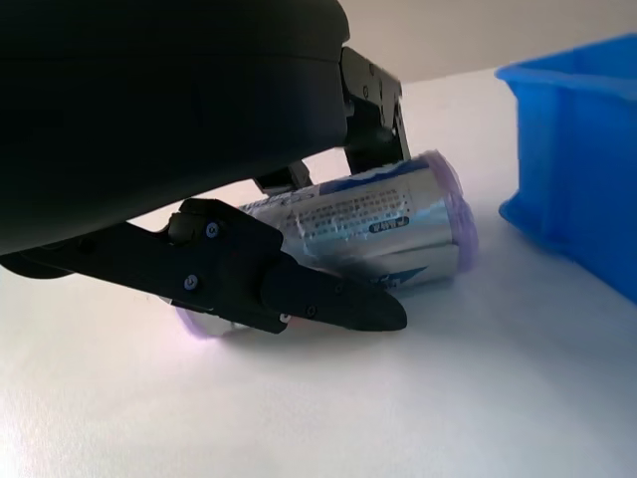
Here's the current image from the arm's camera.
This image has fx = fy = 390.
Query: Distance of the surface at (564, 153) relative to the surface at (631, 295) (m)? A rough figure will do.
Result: 0.06 meters
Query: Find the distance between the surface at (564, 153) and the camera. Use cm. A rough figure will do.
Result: Roughly 14 centimeters from the viewpoint.
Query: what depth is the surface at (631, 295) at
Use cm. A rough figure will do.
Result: Close to 14 centimeters.
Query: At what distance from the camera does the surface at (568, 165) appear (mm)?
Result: 143 millimeters.
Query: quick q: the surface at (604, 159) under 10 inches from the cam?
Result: yes
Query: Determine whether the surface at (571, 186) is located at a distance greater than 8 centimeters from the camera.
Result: yes
